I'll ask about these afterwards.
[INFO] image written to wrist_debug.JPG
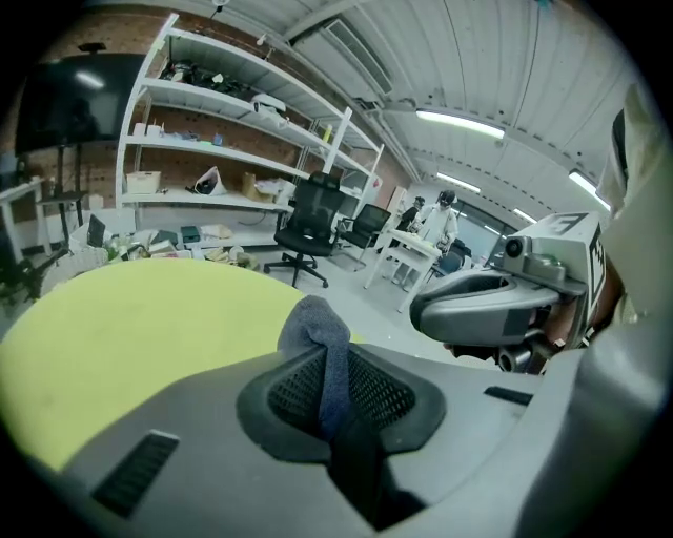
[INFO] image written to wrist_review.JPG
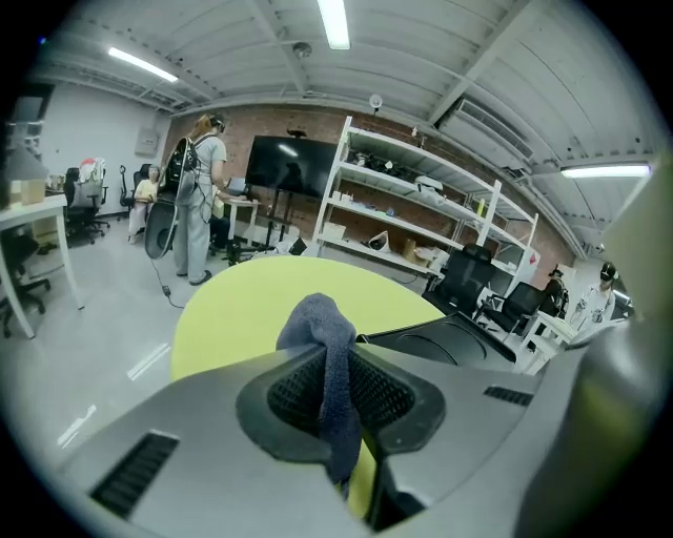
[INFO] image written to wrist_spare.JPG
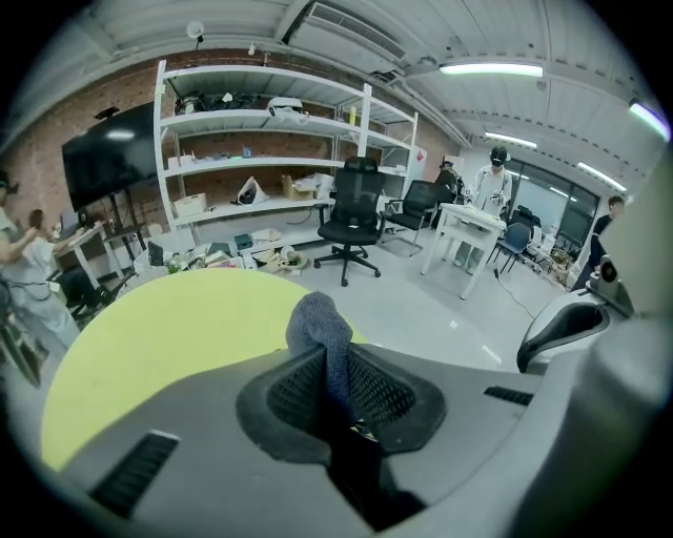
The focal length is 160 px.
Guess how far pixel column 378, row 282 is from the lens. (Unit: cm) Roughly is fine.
Approximately 158 centimetres.
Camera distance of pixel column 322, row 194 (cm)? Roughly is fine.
Approximately 175 centimetres.
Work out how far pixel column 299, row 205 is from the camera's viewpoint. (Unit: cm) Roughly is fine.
Approximately 162 centimetres.
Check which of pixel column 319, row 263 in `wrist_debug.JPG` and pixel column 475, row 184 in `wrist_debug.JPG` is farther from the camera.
Pixel column 475, row 184 in `wrist_debug.JPG`.
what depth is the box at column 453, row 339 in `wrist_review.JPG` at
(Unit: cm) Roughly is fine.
Approximately 18 centimetres.
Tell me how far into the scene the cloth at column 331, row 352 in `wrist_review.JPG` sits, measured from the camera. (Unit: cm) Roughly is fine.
Approximately 9 centimetres.
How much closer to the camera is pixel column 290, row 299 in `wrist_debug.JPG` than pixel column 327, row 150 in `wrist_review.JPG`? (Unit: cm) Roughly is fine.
146 centimetres.
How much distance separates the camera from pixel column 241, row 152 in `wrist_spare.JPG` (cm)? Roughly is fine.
Approximately 152 centimetres.
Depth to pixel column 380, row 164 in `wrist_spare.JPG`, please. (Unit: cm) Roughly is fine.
Approximately 266 centimetres.
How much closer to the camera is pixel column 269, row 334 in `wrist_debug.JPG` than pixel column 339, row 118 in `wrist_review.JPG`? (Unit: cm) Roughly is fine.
176 centimetres.
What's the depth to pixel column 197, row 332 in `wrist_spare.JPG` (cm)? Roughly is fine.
Approximately 20 centimetres.
